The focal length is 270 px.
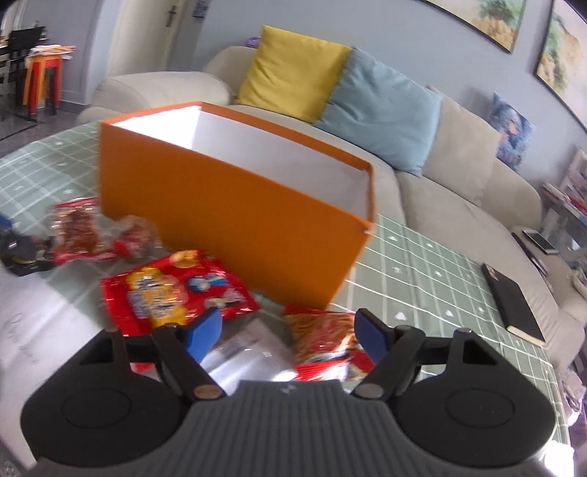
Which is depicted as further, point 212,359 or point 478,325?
point 478,325

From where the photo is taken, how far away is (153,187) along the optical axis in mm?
236

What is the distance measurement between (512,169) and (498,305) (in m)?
1.169

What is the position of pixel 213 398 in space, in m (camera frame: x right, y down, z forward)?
(-0.017, 0.034, 0.054)

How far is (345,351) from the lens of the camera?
0.185 m

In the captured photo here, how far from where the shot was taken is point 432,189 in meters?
0.821

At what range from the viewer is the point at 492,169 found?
3.332ft

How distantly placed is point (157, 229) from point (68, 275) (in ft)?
0.355

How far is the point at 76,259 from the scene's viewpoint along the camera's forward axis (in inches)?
8.58

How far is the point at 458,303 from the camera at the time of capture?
37.4 cm

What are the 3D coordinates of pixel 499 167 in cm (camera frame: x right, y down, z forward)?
(103.5, -39.7, 101.8)

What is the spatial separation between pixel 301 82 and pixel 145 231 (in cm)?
98.3

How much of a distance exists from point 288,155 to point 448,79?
1.253 meters

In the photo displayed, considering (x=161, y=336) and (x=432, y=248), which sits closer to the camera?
(x=161, y=336)

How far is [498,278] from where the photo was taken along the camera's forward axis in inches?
18.95

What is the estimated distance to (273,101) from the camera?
0.988 m

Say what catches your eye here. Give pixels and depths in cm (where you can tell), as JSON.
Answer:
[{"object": "yellow cushion", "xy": [290, 73], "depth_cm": 95.1}, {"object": "black notebook", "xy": [512, 303], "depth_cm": 41.9}, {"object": "beige sofa", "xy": [459, 191]}, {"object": "light-blue cushion", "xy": [382, 106], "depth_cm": 88.3}, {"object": "orange stick bag", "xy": [323, 341], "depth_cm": 18.8}, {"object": "clear packet", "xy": [250, 349]}]

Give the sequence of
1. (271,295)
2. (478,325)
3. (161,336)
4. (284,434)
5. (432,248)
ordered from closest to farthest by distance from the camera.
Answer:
(284,434), (161,336), (271,295), (478,325), (432,248)
